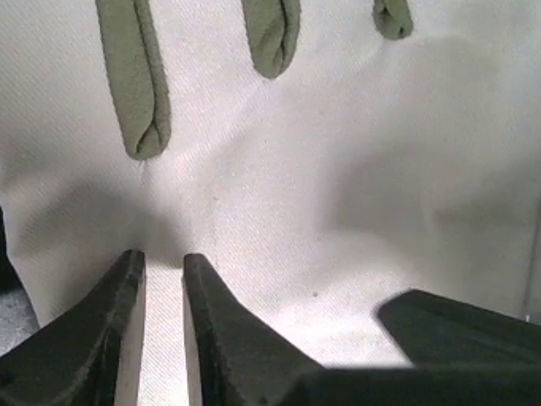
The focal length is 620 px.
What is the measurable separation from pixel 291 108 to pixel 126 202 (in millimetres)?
48

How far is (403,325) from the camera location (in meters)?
0.157

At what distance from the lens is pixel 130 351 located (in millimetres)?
113

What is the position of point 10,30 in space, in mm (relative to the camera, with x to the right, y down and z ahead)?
(-49, -33, 112)

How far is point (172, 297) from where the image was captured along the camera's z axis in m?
0.154

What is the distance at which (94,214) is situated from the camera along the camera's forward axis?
0.133 metres

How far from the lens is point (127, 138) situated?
0.428 ft

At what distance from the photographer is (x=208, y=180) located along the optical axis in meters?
0.147

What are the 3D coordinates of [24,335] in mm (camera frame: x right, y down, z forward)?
(-58, 31, 140)

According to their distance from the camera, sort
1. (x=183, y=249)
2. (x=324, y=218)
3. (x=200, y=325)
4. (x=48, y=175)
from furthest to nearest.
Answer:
(x=324, y=218) → (x=183, y=249) → (x=48, y=175) → (x=200, y=325)

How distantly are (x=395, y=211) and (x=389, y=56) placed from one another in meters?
0.044

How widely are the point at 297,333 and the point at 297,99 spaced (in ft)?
0.225

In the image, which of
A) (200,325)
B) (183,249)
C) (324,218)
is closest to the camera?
(200,325)

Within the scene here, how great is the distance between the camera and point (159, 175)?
13.8cm

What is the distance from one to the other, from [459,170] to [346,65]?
0.049 metres

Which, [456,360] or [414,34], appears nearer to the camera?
[456,360]

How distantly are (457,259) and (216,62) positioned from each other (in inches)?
3.93

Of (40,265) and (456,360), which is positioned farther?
(456,360)

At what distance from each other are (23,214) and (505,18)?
0.143 meters

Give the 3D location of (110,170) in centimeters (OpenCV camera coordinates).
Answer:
(-3.5, -0.7, 13.1)

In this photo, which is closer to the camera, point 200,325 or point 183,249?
point 200,325

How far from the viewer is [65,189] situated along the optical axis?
0.417ft

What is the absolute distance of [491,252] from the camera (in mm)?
194
